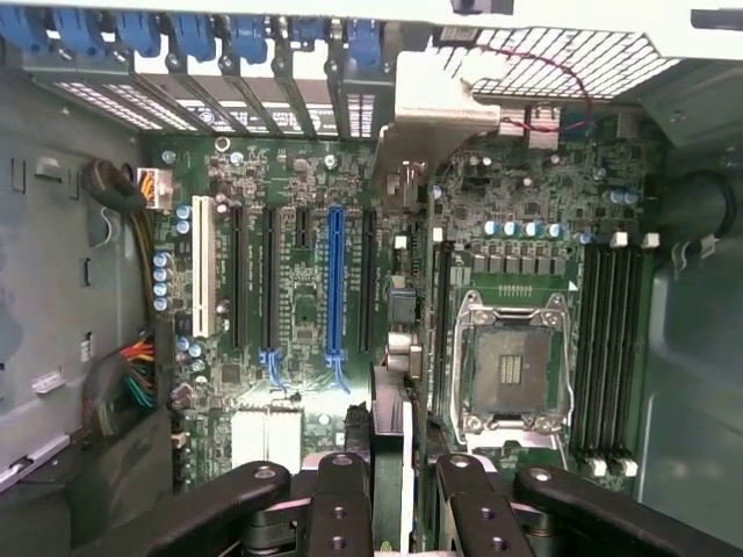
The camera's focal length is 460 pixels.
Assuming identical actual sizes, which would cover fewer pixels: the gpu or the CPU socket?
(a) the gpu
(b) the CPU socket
b
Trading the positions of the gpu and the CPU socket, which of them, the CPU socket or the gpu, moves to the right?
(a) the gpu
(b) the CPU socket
a
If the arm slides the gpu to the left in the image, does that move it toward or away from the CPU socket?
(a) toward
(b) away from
b
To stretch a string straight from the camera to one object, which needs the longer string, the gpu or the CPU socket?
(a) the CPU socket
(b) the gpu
a
